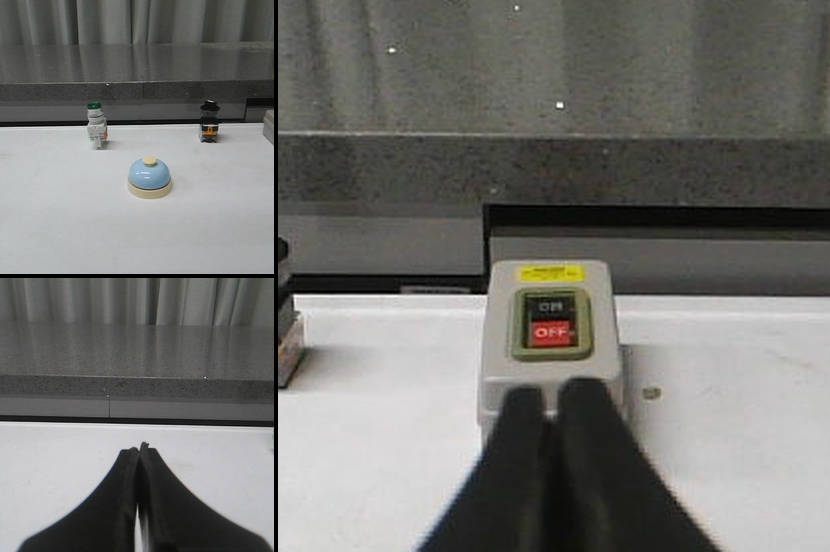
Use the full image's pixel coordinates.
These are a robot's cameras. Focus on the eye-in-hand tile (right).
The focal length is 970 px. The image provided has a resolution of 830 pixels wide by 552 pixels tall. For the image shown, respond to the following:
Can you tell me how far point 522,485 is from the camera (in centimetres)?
9.0

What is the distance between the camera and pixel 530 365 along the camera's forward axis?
0.386 m

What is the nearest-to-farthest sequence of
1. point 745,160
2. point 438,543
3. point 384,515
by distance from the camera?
1. point 438,543
2. point 384,515
3. point 745,160

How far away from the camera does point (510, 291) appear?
43.3cm

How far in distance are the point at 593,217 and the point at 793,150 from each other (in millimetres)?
108

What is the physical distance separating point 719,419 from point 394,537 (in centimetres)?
14.5

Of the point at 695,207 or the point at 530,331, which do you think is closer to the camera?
the point at 530,331

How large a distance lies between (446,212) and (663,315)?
0.123 m

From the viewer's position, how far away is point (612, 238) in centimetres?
50.3

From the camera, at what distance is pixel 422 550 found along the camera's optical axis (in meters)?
0.081

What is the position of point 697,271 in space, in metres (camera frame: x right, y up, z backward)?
(0.075, 0.002, -0.513)

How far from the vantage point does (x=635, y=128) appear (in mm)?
482

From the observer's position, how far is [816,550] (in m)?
0.357

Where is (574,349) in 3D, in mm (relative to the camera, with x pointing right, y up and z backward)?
(8, -29, -390)

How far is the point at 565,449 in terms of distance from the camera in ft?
0.317

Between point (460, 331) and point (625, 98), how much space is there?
0.153 m

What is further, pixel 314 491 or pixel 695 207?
pixel 695 207

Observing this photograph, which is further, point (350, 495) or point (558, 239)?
point (558, 239)

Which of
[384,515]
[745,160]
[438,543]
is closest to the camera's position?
[438,543]

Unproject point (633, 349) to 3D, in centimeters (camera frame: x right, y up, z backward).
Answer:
(3.8, -3.5, -47.2)

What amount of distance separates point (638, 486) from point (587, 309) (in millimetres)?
327

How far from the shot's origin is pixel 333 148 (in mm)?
479

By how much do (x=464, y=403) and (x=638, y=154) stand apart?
0.478 feet
